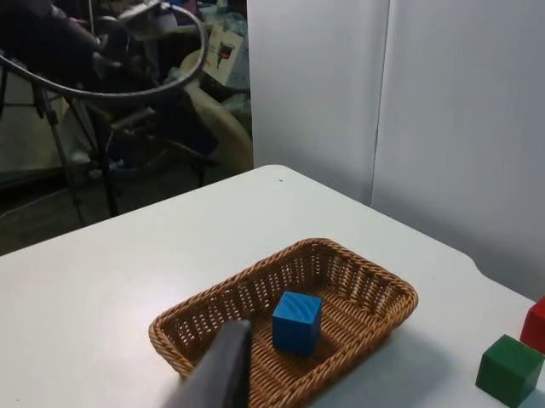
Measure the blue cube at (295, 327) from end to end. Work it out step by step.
True span ≈ 7.1 cm
Edge pixels: (290, 352), (302, 294)
Span in the image = sqrt((302 - 290)^2 + (352 - 294)^2) = 59 px
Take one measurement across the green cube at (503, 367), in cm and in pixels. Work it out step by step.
True span ≈ 7.2 cm
Edge pixels: (482, 355), (536, 386)
Span in the image = sqrt((536 - 482)^2 + (386 - 355)^2) = 62 px
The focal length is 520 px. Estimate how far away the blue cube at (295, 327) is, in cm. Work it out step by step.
Depth = focal length * true span / span in the image = 520 * 7.1 / 59 = 62.6 cm
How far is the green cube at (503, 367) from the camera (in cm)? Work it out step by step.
Depth = focal length * true span / span in the image = 520 * 7.2 / 62 = 60.4 cm
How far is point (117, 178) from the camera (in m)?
2.808
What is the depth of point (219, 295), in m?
0.654
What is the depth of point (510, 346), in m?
0.587
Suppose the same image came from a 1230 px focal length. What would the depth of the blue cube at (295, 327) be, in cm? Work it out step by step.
Depth = focal length * true span / span in the image = 1230 * 7.1 / 59 = 148.0 cm
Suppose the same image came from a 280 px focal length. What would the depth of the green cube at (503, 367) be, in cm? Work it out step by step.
Depth = focal length * true span / span in the image = 280 * 7.2 / 62 = 32.5 cm
